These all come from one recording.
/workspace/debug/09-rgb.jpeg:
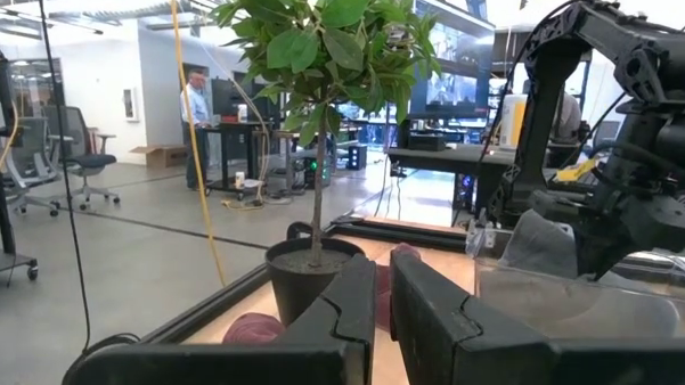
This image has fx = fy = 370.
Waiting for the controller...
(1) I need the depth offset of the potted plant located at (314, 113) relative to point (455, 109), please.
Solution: -1.13 meters
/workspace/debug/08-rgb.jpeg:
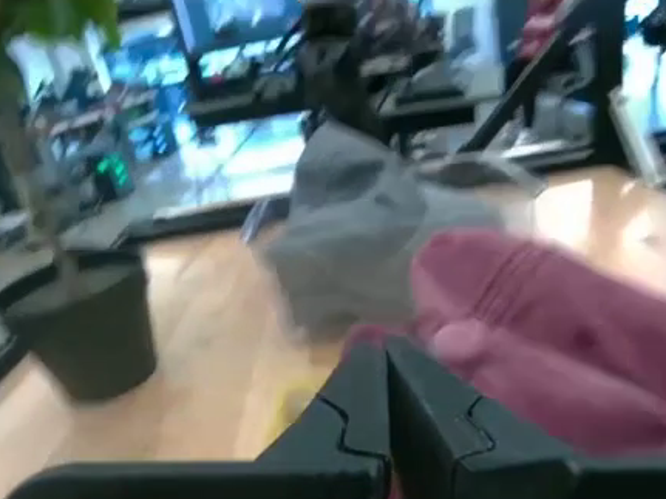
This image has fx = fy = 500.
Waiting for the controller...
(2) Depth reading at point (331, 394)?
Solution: 0.08 meters
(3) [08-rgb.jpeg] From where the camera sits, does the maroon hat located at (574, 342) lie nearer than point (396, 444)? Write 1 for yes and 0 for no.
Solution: 0
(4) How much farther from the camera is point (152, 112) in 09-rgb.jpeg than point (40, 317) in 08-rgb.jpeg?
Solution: 5.61 meters
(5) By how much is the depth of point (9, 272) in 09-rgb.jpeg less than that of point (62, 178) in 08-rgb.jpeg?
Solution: 2.09 meters
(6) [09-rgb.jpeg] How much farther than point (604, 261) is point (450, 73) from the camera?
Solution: 1.07 meters
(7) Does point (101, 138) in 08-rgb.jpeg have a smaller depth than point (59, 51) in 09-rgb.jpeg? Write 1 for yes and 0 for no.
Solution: 1
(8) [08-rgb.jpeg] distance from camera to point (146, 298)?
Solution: 0.42 meters
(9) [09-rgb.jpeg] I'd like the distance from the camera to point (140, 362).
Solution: 0.04 meters
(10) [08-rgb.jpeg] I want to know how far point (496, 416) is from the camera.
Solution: 0.07 meters
